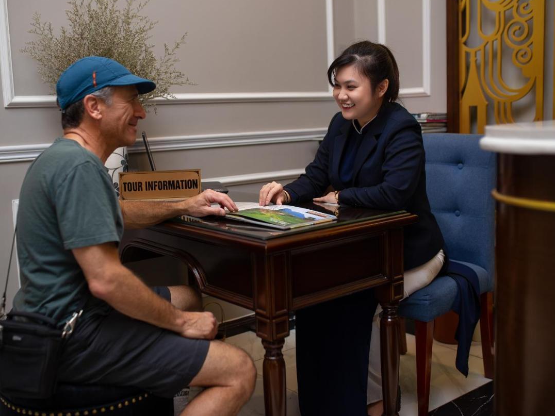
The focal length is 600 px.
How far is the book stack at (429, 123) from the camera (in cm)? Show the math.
Endpoints: (412, 116), (447, 116)
Actual size ≈ 18.5 cm
Size in pixels = 447 − 412 = 35 px
Depth = focal length × actual size / size in pixels = 600 × 18.5 / 35 = 317.1 cm
